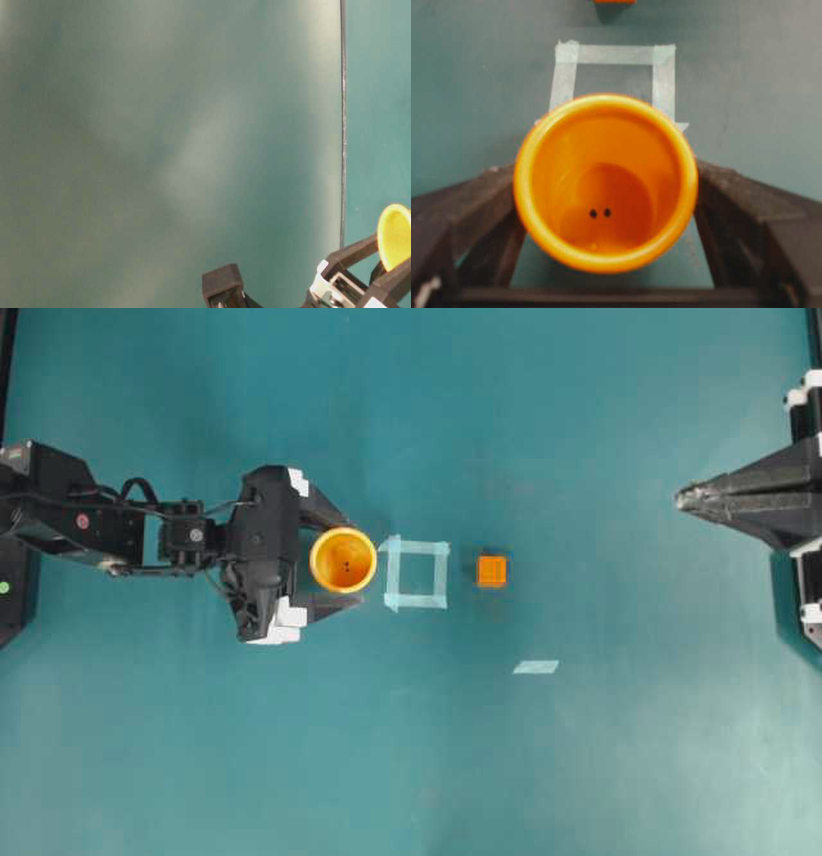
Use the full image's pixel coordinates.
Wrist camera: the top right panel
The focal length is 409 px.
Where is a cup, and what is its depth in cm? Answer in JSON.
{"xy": [605, 183], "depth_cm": 15.6}
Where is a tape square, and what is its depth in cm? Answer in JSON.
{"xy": [610, 54], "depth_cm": 20.7}
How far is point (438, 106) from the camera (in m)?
0.195
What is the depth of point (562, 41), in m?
0.212
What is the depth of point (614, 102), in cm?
13.3
